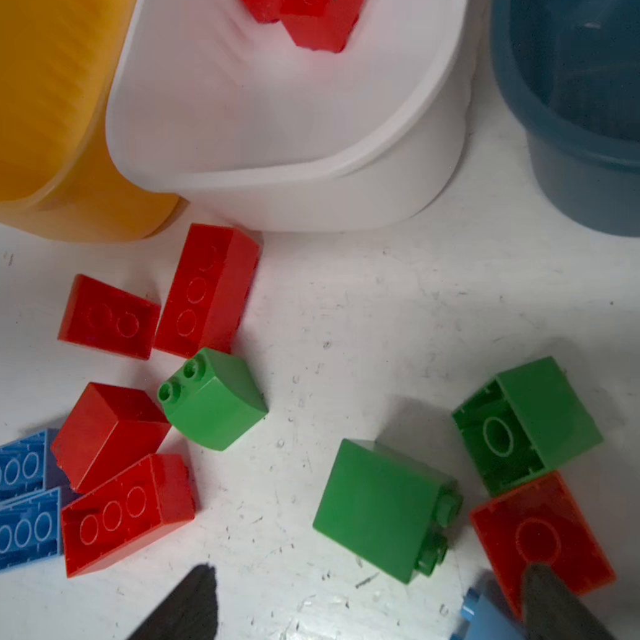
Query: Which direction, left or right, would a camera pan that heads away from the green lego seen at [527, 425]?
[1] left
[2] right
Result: [1] left
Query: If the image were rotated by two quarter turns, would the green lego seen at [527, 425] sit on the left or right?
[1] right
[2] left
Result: [2] left
